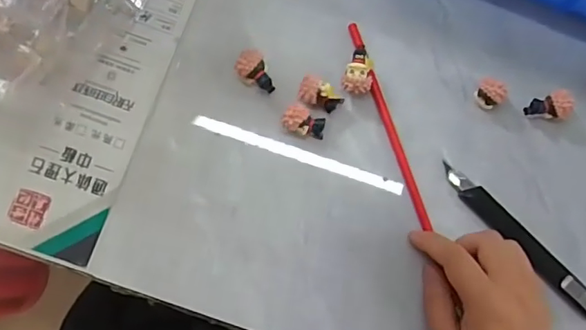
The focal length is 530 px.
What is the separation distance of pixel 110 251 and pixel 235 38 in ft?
0.551

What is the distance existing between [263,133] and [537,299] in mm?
206

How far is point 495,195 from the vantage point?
356 mm

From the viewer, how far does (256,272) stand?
0.357m

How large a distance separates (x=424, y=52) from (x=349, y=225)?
0.135 m

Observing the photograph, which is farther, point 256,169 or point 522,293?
point 256,169

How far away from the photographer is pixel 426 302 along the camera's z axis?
0.337 m

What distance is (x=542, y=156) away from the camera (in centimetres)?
36.4

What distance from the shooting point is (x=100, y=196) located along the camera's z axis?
1.202ft

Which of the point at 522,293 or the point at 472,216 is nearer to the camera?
the point at 522,293

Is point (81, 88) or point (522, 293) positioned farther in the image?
point (81, 88)

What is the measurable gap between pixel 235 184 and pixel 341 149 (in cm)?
7.6

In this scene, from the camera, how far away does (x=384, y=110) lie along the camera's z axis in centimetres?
36.6

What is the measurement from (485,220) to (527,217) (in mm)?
35

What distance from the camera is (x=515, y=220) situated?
0.349 meters

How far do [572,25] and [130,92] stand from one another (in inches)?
12.63

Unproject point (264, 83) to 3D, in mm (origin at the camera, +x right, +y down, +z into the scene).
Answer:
(-19, -55, 363)

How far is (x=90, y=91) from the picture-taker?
377 millimetres

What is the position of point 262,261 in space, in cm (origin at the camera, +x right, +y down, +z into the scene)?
(-2.0, 6.5, 35.8)

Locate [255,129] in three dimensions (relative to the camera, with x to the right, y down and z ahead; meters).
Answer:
(-0.026, -0.024, 0.372)

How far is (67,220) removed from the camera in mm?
364
